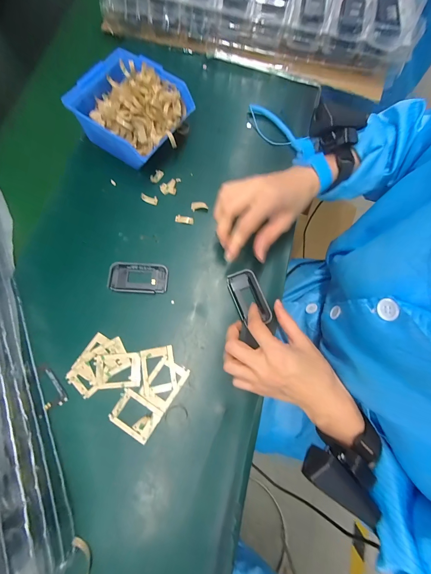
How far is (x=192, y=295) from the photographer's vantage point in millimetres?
330

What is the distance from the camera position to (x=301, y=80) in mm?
429

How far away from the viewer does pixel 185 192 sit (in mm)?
371

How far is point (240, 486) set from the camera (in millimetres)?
282

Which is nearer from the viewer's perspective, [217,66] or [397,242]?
[397,242]

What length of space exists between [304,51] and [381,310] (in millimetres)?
456

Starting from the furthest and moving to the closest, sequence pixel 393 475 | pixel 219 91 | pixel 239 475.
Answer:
pixel 219 91
pixel 239 475
pixel 393 475

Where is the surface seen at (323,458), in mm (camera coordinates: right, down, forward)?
(101, 161, 234)

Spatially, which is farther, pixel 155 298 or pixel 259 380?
pixel 155 298

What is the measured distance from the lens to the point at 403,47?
1.262 feet

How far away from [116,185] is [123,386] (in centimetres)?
28.2

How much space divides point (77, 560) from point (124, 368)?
0.618 feet

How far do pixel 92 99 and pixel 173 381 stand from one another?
15.96 inches

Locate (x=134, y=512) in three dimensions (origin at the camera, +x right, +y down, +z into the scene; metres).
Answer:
(-0.088, 0.247, 0.273)

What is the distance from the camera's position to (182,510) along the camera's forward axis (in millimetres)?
276

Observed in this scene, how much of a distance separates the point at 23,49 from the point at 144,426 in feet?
5.206

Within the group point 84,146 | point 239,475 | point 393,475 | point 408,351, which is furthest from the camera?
point 84,146

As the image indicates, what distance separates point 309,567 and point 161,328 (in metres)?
1.367

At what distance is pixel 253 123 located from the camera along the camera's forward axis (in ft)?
1.339

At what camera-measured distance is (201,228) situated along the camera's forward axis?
35.6 cm

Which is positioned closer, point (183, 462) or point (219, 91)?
point (183, 462)

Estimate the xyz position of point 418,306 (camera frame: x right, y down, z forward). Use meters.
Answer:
(0.163, 0.016, 0.201)

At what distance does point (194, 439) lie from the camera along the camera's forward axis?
0.292 metres
